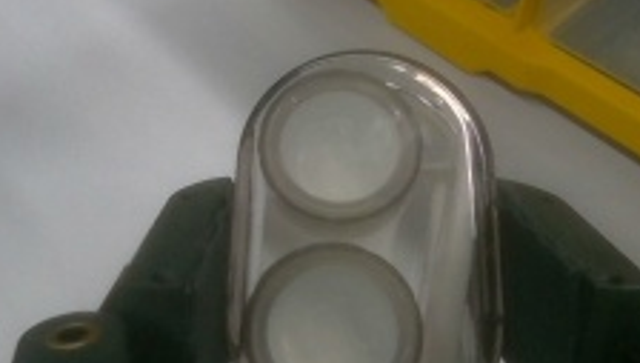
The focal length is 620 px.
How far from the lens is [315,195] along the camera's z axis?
8.2 centimetres

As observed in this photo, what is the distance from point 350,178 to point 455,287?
0.064 feet

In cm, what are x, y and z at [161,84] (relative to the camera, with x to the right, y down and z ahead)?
(-6.8, -4.2, 26.5)

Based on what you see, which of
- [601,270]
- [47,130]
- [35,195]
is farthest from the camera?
[47,130]

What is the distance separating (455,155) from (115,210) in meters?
0.169

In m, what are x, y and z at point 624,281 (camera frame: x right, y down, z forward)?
(0.033, 0.011, 0.068)

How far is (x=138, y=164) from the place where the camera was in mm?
238

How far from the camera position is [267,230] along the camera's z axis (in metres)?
0.083

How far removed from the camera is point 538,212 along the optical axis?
0.083 metres

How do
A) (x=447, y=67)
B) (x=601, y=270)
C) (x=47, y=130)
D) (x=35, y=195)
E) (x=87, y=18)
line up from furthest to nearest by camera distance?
(x=87, y=18) > (x=447, y=67) > (x=47, y=130) > (x=35, y=195) > (x=601, y=270)

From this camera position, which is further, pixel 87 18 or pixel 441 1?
pixel 87 18

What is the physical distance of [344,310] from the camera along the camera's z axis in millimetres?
76

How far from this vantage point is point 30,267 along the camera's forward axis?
211mm

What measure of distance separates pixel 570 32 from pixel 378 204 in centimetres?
18.7

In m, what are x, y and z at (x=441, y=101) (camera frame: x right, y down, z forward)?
(0.017, -0.011, 0.089)

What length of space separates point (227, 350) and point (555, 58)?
20.2 centimetres

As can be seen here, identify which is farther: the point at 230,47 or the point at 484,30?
the point at 230,47

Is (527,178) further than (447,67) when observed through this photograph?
No

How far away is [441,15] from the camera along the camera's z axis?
26.0cm

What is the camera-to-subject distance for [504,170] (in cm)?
23.6

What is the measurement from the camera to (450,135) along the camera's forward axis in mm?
86

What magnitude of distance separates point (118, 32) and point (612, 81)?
0.211 meters
